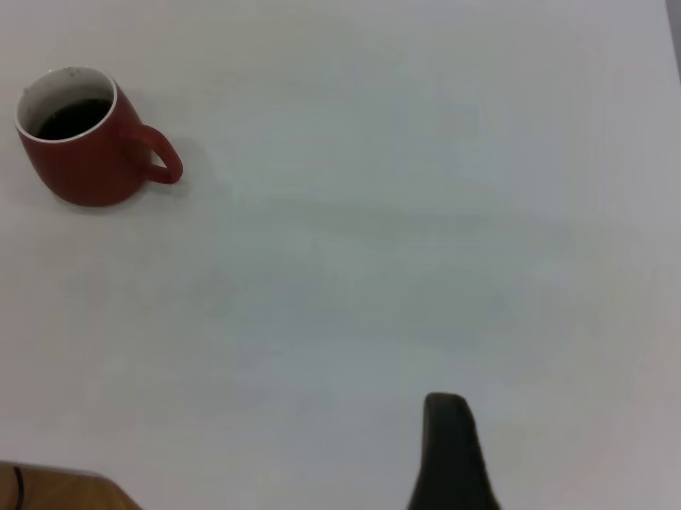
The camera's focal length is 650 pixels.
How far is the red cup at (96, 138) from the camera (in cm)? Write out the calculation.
True size ≈ 10.0 cm
Edges: (46, 183), (132, 107)
Size in the image = √((132 - 46)² + (183 - 107)²) = 115 px
Distance from the camera = focal length · true size / size in the image = 650 · 10.0 / 115 = 56.5 cm
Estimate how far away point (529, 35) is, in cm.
67.9
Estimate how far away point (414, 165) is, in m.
0.594
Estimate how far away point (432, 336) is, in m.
0.509
